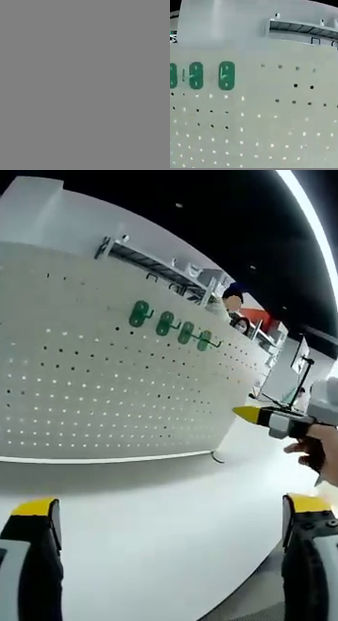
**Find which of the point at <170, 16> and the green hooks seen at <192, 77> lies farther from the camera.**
Of the point at <170, 16> and the green hooks seen at <192, 77>, the more distant from the viewpoint is the point at <170, 16>.

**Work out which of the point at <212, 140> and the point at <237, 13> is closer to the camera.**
The point at <212, 140> and the point at <237, 13> differ in depth, and the closer of them is the point at <212, 140>.

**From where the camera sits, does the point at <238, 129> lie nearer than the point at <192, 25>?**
Yes.

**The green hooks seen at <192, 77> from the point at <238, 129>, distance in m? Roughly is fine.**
Between the green hooks seen at <192, 77> and the point at <238, 129>, the distance is 0.11 m.

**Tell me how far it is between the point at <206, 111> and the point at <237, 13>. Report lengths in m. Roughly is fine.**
The Euclidean distance from the point at <206, 111> to the point at <237, 13> measures 2.80 m.

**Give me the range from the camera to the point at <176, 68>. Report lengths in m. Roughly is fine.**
In camera coordinates, the point at <176, 68> has a depth of 0.23 m.

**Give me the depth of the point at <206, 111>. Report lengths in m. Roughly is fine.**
The image puts the point at <206, 111> at a depth of 0.23 m.

